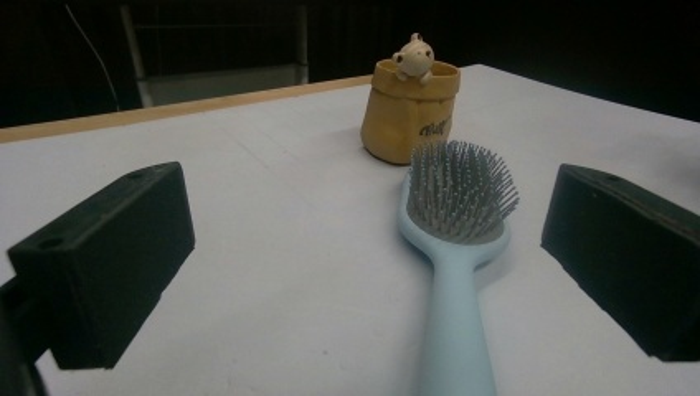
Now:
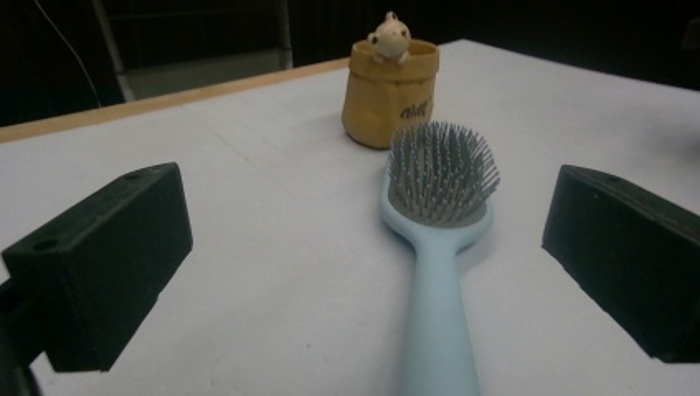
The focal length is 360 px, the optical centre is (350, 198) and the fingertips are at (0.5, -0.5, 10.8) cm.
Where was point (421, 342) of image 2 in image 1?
[441, 353]
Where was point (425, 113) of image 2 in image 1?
[443, 131]
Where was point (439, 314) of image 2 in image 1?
[459, 326]
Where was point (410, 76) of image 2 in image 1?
[431, 95]
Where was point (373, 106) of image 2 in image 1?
[394, 122]
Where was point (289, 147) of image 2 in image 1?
[308, 158]
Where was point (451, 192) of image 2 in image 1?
[471, 208]
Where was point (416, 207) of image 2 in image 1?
[435, 221]
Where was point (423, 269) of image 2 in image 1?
[441, 283]
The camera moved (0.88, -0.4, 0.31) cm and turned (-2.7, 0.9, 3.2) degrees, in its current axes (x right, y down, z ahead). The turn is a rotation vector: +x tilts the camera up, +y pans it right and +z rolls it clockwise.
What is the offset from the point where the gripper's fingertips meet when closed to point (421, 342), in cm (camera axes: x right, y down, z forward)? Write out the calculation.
Match in image 1: (441, 353)
Lens distortion: small
Corrected for the turn = (441, 353) rotated by (2.7, -0.9, -3.2) degrees = (441, 328)
Shift in x = 441 - 421 = 20 px
Pixels from centre = 441 - 350 = 91 px
Depth = (focal length * move right - pixels from centre * move ahead) / shift = (360 * 0.88 - 91 * 0.31) / 20 = (316.8 - 28.21) / 20 = 288.59 / 20 = 14.4 cm
Right of the camera = (x - centre x) * depth / focal length = (421 - 350) * 14.4 / 360 = 2.8 cm
Down from the camera = (y - centre y) * depth / focal length = (342 - 198) * 14.4 / 360 = 5.8 cm
From the fingertips = (right, down, depth) - fingertips = (2.8, 5.8, 14.4) - (0.5, -0.5, 10.8) = (2.3, 6.3, 3.6) cm
Between the fingers? no
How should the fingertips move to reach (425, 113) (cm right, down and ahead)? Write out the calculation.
Match in image 1: (443, 131)
Lens distortion: small
Corrected for the turn = (443, 131) rotated by (2.7, -0.9, -3.2) degrees = (434, 109)
Shift in x = 434 - 425 = 9 px, too small to triangulate
Estimated depth: about 31.7 cm
Right of the camera = (x - centre x) * depth / focal length = (425 - 350) * 31.7 / 360 = 6.6 cm
Down from the camera = (y - centre y) * depth / focal length = (113 - 198) * 31.7 / 360 = -7.5 cm
From the fingertips = (right, down, depth) - fingertips = (6.6, -7.5, 31.7) - (0.5, -0.5, 10.8) = (6.1, -7.0, 20.9) cm
Between the fingers? no
